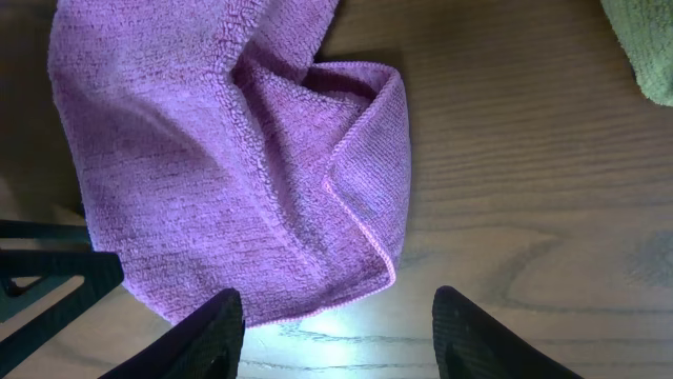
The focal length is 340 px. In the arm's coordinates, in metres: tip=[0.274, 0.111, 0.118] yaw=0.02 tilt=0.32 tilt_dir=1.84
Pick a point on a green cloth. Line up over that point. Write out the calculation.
Green cloth: at (641, 17)
Where the gripper would land: (348, 226)
Error right in the picture: about 0.148 m
Error up in the picture: about 0.113 m
Picture right, in the arm's axes = (cos(yaw), sin(yaw)) = (cos(0.02), sin(0.02)) = (1.000, 0.020)
Picture up, in the arm's axes = (-sin(yaw), cos(yaw)) = (-0.020, 1.000)
Move = error right * picture right + error up * picture up = 0.148 * (1.000, 0.020) + 0.113 * (-0.020, 1.000) = (0.146, 0.116) m
Target = tip + move = (0.274, 0.111) + (0.146, 0.116) = (0.420, 0.227) m
Length of the move = sqrt(0.146^2 + 0.116^2) = 0.186 m
Lined up already (within 0.02 m)? 0.186 >= 0.02, so no
